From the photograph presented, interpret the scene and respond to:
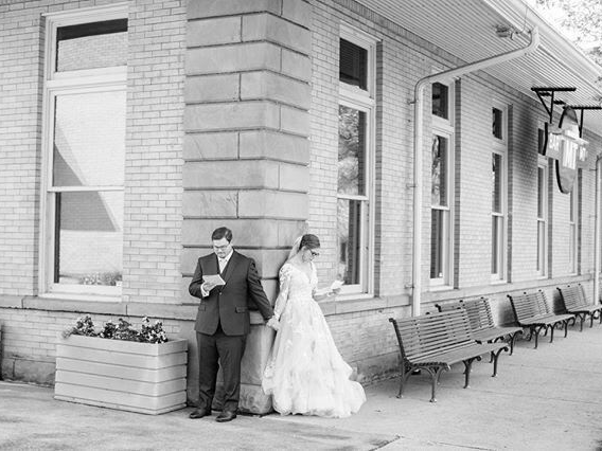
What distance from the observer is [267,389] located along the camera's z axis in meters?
8.63

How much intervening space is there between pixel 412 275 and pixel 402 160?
159 cm

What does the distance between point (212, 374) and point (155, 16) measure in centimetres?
389

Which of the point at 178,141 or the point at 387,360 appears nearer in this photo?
the point at 178,141

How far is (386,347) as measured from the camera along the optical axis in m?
11.4

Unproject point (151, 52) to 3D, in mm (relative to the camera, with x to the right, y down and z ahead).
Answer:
(-1621, -1873, 9422)

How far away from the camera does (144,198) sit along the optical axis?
30.9 feet

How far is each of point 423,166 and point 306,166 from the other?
3.80m

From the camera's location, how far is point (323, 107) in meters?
10.0

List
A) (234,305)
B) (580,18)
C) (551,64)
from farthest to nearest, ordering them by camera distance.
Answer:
(580,18) → (551,64) → (234,305)

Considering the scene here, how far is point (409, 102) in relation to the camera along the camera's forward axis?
477 inches

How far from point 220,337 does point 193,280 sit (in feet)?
2.11

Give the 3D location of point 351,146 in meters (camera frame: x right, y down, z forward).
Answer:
(0.64, -1.01, 11.12)

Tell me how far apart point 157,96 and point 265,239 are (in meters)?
2.06

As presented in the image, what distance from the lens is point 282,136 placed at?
29.3ft

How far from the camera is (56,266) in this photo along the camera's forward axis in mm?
10324

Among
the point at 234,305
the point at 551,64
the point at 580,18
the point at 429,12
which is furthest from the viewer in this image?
the point at 580,18

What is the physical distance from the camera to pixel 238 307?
840 cm

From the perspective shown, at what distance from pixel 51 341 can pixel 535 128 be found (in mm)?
11666

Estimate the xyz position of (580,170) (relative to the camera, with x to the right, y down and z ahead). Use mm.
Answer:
(7100, -1388, 22273)

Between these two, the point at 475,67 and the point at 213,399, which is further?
the point at 475,67

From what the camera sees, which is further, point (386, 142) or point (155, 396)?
point (386, 142)

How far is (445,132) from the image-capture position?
13.8 meters
